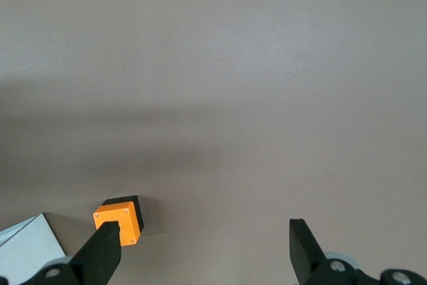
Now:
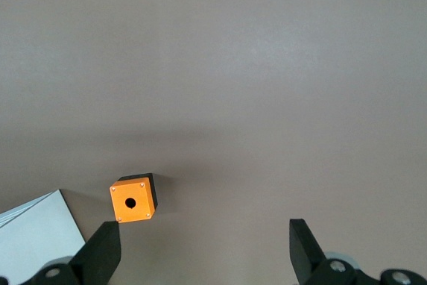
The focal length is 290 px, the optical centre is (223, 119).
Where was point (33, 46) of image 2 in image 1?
[9, 68]
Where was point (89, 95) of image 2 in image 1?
[69, 117]
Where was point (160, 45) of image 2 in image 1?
[142, 65]
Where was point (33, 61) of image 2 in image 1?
[9, 83]
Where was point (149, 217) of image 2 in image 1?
[134, 242]
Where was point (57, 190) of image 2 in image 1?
[40, 214]
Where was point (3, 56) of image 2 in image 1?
out of view
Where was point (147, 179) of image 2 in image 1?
[131, 203]
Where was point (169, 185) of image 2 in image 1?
[155, 206]
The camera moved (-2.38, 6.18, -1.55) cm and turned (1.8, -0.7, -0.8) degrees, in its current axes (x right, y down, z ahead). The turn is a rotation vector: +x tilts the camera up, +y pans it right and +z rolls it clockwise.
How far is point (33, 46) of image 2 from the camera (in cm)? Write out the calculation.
Match in image 1: (9, 68)
Lens distortion: small
Corrected for the turn = (9, 68) rotated by (-1.8, 0.7, 0.8) degrees = (16, 75)
Disparity in y = 75 - 46 = 29 px
Pixels from centre = 75 - 119 = -44 px
Depth = (focal length * move down - pixels from centre * move ahead) / disparity = (290 * 6.18 - (-44) * (-1.55)) / 29 = (1792.2 - 68.2) / 29 = 1724 / 29 = 59.4 cm
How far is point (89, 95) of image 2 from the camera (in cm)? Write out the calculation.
Match in image 1: (69, 117)
Lens distortion: small
Corrected for the turn = (69, 117) rotated by (-1.8, 0.7, 0.8) degrees = (73, 124)
Disparity in y = 124 - 95 = 29 px
Pixels from centre = 124 - 119 = 5 px
Depth = (focal length * move down - pixels from centre * move ahead) / disparity = (290 * 6.18 - 5 * (-1.55)) / 29 = (1792.2 - (-7.75)) / 29 = 1799.95 / 29 = 62.1 cm
